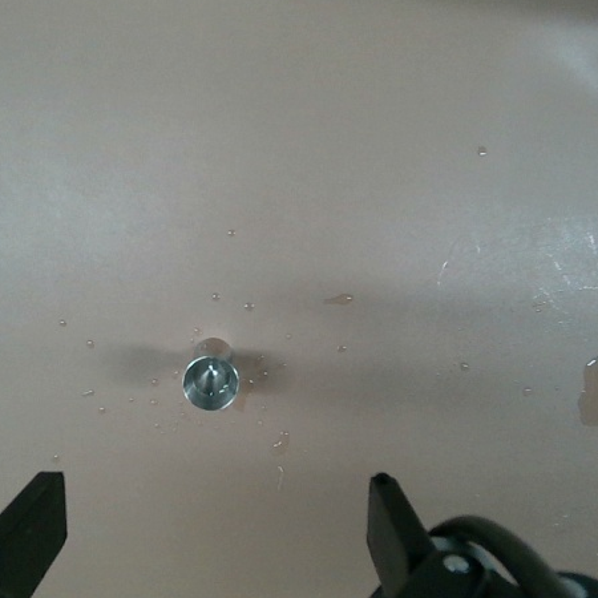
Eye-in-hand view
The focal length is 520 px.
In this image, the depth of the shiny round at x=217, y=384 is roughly 45.4 cm.
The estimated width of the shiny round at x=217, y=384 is 4.9 cm.
